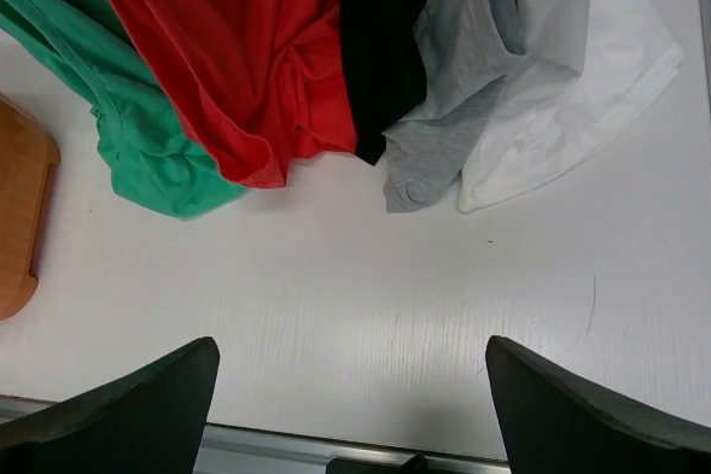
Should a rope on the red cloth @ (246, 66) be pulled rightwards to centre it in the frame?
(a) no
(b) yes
b

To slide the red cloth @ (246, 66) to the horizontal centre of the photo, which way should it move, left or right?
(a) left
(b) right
b

